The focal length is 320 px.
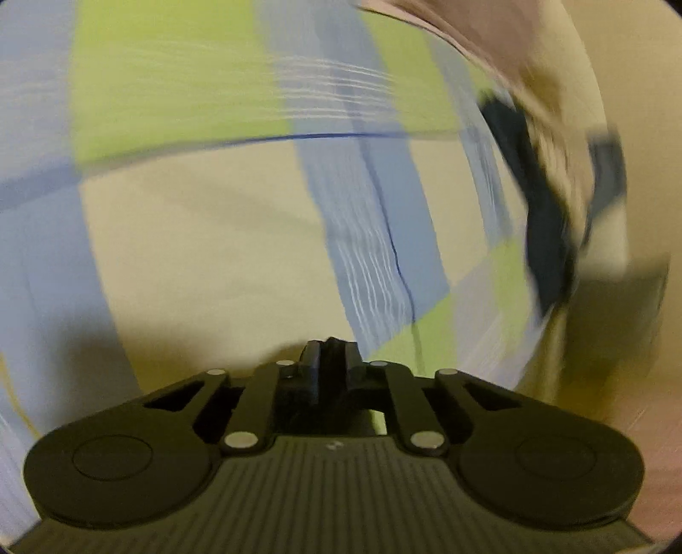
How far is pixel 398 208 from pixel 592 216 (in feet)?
2.452

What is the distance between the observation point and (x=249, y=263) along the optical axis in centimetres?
17.6

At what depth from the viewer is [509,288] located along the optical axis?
1.434 feet

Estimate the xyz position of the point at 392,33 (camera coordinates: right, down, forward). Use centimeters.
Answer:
(6.6, -27.6, 28.6)

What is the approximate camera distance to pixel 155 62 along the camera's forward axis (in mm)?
133

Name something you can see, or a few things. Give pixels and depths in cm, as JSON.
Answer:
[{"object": "navy garment", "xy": [546, 222], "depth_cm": 53.6}]

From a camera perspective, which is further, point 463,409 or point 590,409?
point 590,409

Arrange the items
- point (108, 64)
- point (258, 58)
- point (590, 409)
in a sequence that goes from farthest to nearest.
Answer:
point (590, 409)
point (258, 58)
point (108, 64)

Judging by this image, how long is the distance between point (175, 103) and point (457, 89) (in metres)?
0.390

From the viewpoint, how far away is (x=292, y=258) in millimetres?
195

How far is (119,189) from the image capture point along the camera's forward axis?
12.8 centimetres

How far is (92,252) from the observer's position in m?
0.118

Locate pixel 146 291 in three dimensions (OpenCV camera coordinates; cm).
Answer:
(-9.2, 0.9, 13.7)

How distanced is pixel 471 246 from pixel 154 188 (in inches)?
13.10

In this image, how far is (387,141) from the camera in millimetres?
265

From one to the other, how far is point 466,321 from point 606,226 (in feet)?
2.468

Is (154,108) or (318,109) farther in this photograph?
(318,109)

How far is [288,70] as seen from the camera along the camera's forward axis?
19.7 cm
